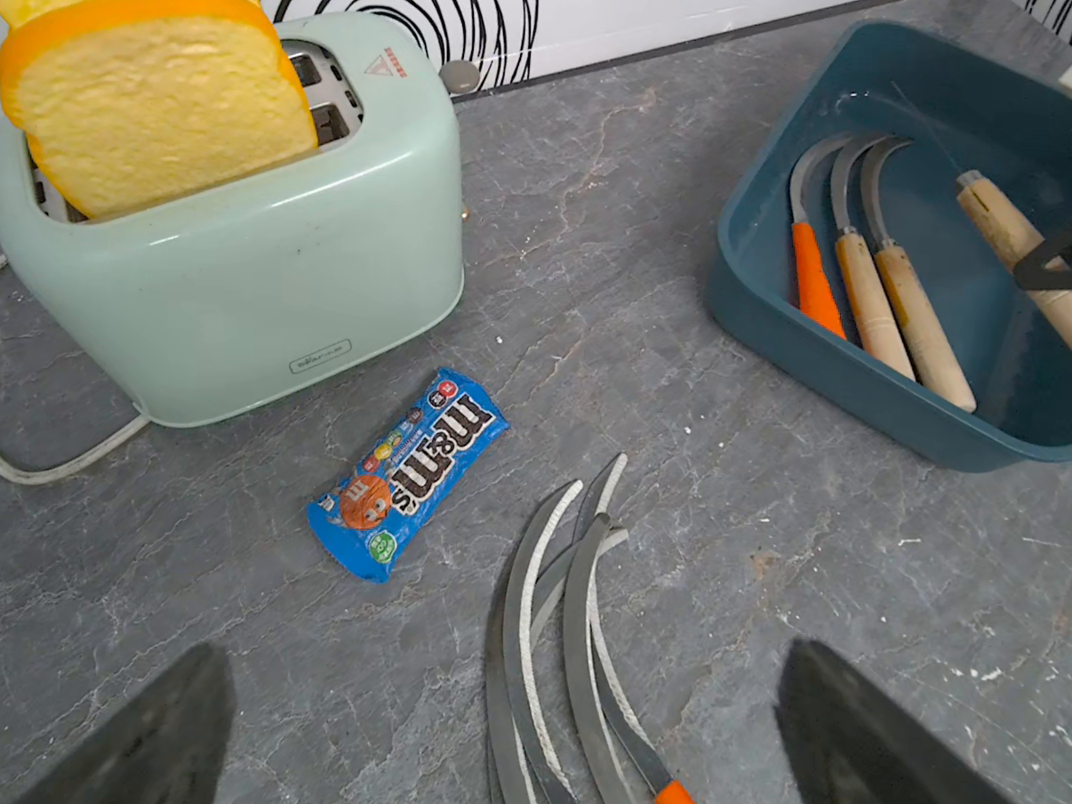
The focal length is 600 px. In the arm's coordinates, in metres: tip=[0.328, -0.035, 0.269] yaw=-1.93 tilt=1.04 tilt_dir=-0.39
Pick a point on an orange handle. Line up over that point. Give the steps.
Orange handle: at (814, 278)
Spot straight below the gripper: (476, 714)
Error right in the picture: about 0.249 m
Error up in the picture: about 0.261 m
Picture right, in the arm's axes = (cos(yaw), sin(yaw)) = (cos(-1.93), sin(-1.93)) = (-0.352, -0.936)
Picture up, in the arm's axes = (-sin(yaw), cos(yaw)) = (0.936, -0.352)
Move = error right * picture right + error up * picture up = 0.249 * (-0.352, -0.936) + 0.261 * (0.936, -0.352) = (0.157, -0.325) m
Target = tip + move = (0.328, -0.035) + (0.157, -0.325) = (0.485, -0.360) m
Distance to move = sqrt(0.157^2 + (-0.325)^2) = 0.361 m
Lined up before moving (within 0.02 m)? 0.361 >= 0.02, so no
